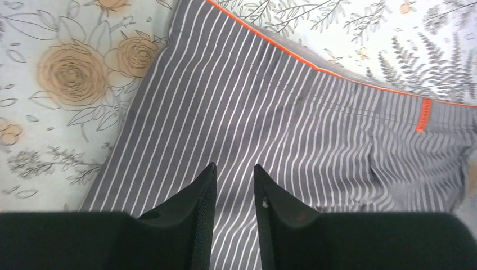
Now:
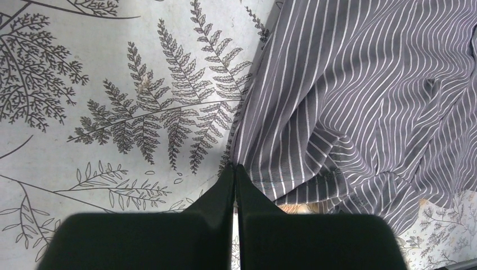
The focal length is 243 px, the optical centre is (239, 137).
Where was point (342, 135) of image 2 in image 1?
out of view
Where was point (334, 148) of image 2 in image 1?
out of view
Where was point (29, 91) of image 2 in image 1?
out of view
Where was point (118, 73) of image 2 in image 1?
out of view
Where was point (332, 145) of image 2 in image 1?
out of view
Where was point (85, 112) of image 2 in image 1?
out of view
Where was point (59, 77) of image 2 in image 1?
out of view
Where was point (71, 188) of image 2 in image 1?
out of view
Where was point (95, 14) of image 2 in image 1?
out of view
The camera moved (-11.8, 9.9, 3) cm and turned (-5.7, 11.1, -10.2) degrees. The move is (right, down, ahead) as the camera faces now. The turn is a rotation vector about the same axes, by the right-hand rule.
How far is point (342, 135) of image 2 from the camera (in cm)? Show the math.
In image 1: out of view, so can't triangulate
Depth by eye ≈ 16.3 cm
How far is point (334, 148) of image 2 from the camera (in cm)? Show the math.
In image 1: out of view, so can't triangulate
Depth by eye ≈ 16.5 cm
